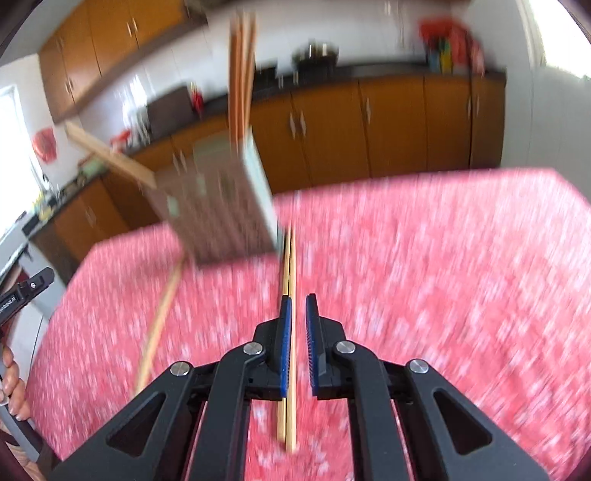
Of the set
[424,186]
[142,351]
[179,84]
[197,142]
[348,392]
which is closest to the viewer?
[348,392]

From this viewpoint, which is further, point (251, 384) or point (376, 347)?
point (376, 347)

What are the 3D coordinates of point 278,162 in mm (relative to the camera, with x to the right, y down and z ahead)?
(-106, -468, 1371)

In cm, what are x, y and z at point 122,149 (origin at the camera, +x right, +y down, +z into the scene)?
(-153.0, -80.4, 156.4)

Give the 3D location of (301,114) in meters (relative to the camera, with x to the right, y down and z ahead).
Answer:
(0.029, -0.696, 1.183)

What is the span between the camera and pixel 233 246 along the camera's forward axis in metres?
0.287

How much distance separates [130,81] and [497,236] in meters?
2.490

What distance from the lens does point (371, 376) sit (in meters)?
0.061

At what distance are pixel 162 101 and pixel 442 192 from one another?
204.9 cm

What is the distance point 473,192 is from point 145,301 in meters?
0.561

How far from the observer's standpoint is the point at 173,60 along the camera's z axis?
1.304 meters

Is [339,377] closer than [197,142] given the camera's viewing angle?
Yes

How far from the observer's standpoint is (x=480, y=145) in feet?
3.968

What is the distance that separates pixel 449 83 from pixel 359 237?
145.2 centimetres

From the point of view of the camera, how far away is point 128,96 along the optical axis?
1424 millimetres

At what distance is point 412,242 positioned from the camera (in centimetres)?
26.9

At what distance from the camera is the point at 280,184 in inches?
57.66

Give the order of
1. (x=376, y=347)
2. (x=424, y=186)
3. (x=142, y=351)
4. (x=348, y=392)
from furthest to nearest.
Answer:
(x=424, y=186) > (x=142, y=351) > (x=376, y=347) > (x=348, y=392)

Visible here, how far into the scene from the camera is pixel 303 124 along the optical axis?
48.03 inches

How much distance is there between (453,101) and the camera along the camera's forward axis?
1.046 meters

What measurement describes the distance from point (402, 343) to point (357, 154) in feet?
4.386

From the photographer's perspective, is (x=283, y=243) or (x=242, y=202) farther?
(x=283, y=243)

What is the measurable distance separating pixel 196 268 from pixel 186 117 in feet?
5.190
